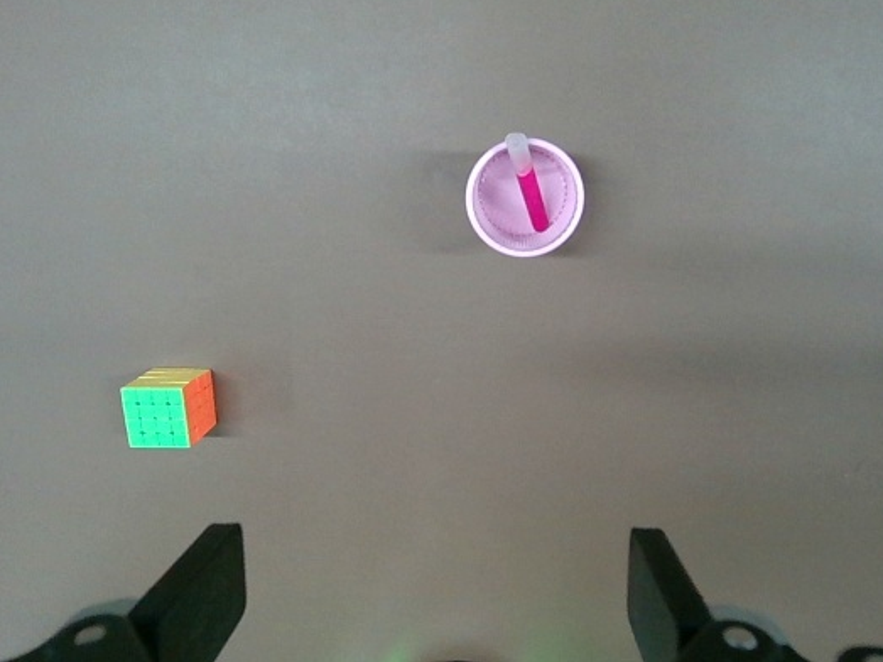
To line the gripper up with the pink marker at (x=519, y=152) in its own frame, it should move 4.1 cm right and 15.7 cm up.
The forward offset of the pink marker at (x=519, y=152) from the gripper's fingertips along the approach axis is 33.6 cm.
